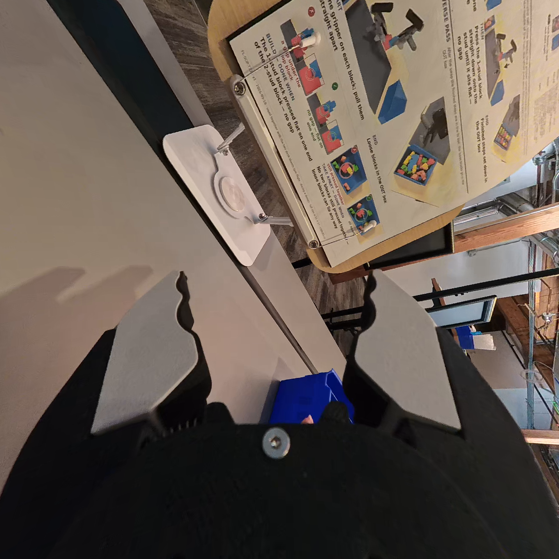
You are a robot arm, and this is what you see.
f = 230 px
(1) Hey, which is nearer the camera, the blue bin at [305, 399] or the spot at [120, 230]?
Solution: spot at [120, 230]
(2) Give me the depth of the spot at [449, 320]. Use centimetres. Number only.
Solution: 86.2
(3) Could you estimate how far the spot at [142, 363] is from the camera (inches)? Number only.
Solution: 2.8
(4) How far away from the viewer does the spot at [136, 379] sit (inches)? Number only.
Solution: 2.7
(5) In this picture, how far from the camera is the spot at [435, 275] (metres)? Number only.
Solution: 4.795
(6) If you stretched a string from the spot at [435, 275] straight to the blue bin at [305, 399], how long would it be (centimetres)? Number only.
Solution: 544.9
